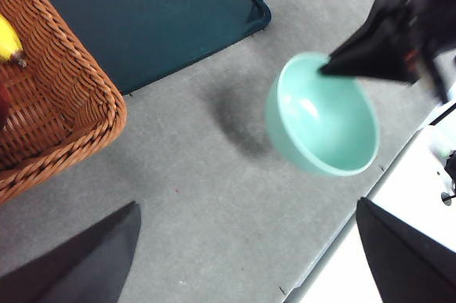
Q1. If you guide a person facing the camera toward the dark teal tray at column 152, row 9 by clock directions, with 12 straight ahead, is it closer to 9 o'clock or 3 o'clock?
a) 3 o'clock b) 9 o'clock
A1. a

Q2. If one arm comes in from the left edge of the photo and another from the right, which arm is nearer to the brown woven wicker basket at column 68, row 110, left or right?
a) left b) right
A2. a

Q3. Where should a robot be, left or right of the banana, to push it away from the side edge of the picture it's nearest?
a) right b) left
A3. b

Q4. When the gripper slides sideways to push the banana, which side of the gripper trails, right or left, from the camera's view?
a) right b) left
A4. a

